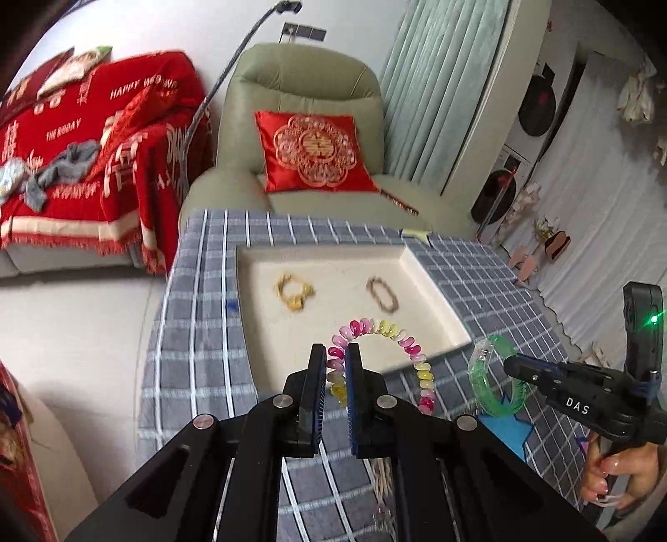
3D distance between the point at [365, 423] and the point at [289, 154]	87.1 cm
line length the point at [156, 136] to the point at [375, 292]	78.5 cm
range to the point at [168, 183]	60.7 cm
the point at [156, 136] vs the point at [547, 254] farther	The point at [547, 254]
